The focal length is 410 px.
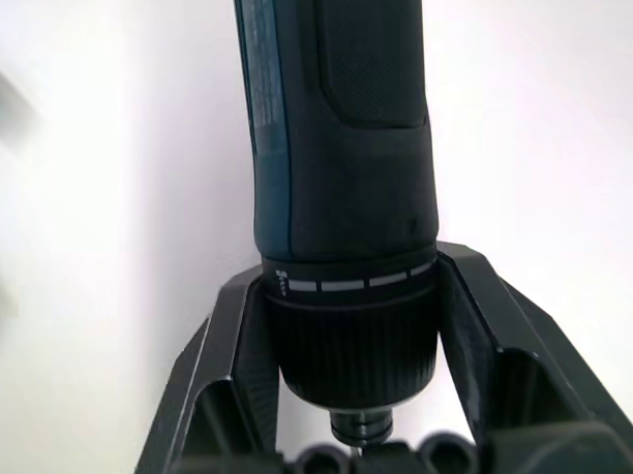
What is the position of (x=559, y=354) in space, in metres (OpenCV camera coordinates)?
(0.038, 0.018, 0.062)

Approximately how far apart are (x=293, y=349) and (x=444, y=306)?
32 millimetres

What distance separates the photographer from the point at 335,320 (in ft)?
0.249

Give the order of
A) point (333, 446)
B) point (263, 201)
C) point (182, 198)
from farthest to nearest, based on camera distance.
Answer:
point (182, 198) → point (263, 201) → point (333, 446)

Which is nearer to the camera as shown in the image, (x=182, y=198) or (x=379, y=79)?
(x=379, y=79)

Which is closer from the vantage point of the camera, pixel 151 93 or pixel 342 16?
pixel 342 16

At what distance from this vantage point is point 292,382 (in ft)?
0.283

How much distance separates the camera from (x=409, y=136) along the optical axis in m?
0.075

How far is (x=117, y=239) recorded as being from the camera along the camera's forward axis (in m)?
0.179

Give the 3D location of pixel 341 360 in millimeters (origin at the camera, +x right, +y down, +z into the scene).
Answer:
(5, 24, 78)

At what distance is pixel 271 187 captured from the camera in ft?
0.252

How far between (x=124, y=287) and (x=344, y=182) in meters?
0.142

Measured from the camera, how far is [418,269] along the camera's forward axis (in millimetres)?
78

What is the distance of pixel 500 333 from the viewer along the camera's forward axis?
6.2cm

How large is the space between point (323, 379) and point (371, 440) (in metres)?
0.019

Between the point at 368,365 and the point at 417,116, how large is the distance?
0.048m

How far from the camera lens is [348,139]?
0.230 ft

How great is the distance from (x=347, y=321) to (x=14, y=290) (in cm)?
18.0

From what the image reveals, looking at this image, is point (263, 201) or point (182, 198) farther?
point (182, 198)

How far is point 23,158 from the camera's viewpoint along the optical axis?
189 mm

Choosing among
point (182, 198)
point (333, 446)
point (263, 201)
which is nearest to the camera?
point (333, 446)

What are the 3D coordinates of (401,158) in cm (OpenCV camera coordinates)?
(1.6, -1.4, 7.4)
